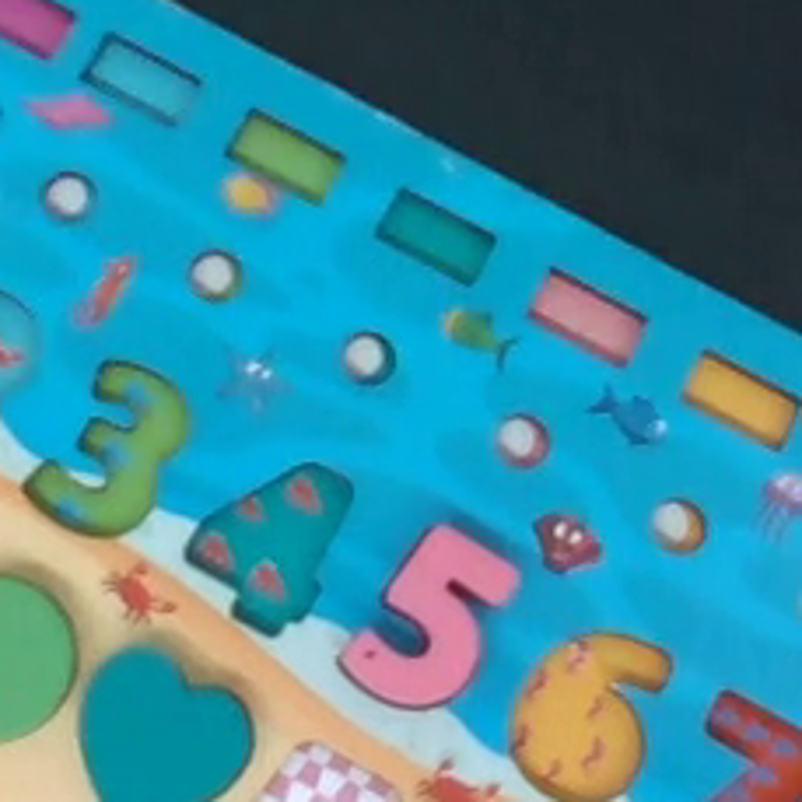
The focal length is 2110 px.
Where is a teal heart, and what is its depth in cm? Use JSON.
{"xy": [162, 740], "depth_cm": 44.4}
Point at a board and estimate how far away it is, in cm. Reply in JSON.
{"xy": [379, 576], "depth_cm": 46.2}
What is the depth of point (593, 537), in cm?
46.7
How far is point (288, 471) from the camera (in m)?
0.47
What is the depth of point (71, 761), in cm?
44.6
